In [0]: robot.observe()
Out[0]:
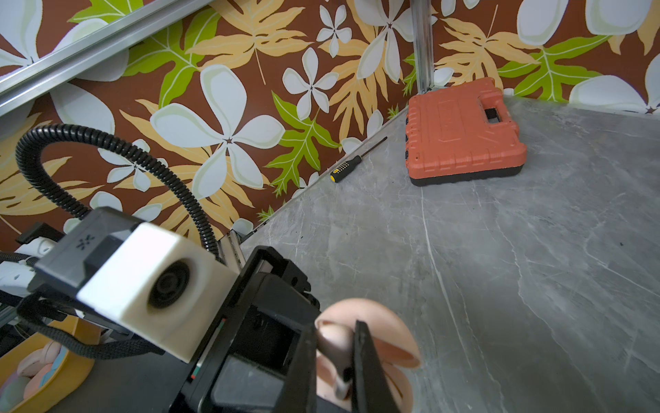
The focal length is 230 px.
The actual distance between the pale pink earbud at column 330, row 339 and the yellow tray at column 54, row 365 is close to 733 mm.
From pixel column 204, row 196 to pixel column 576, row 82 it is 832 mm.
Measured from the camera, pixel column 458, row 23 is 586 mm away.
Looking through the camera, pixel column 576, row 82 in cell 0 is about 474 mm away.
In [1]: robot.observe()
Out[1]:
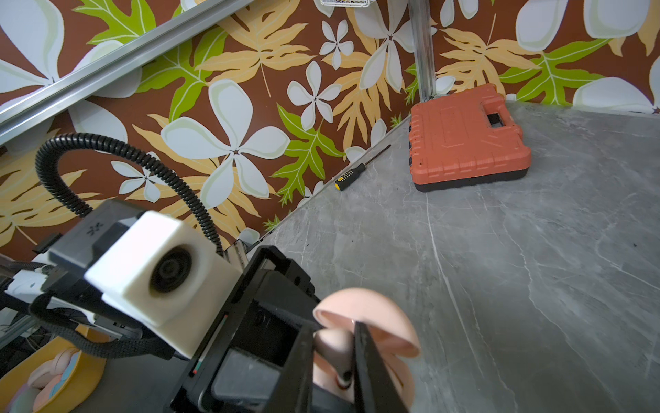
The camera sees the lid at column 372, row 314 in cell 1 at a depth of 98 mm.
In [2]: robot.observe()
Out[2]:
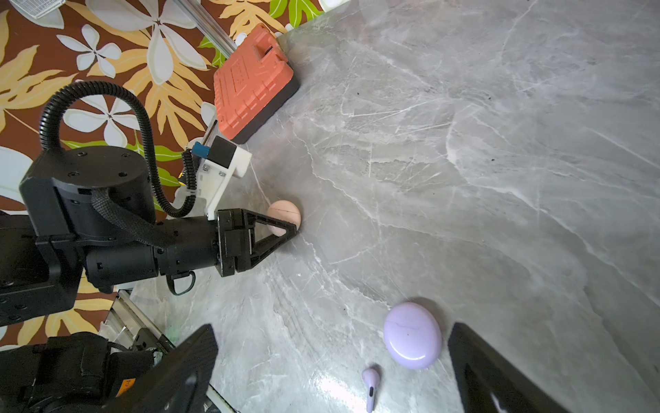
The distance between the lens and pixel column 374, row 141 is 324 mm.
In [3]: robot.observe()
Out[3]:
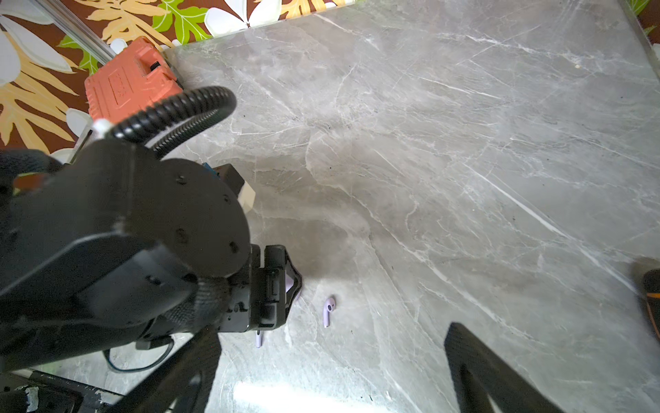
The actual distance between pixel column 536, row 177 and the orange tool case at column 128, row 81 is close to 775 mm.
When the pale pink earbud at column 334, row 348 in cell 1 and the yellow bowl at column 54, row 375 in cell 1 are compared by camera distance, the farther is the yellow bowl.
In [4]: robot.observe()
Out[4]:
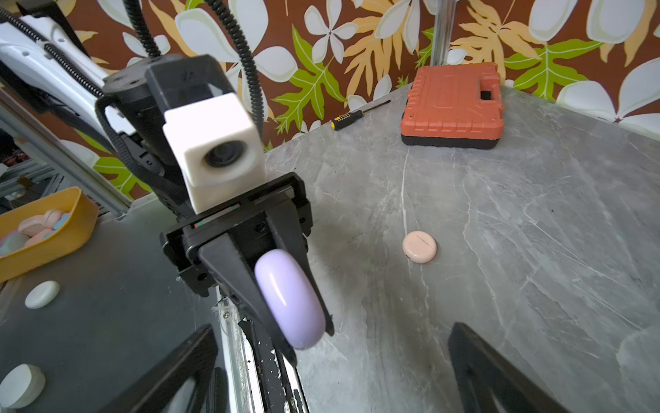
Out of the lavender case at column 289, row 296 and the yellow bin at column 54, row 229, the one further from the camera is the yellow bin.
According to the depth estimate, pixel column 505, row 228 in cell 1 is 371 mm from the camera.
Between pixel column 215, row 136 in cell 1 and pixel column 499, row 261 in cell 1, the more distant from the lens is pixel column 215, row 136 in cell 1.
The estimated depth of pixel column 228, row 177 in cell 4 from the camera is 117 mm.
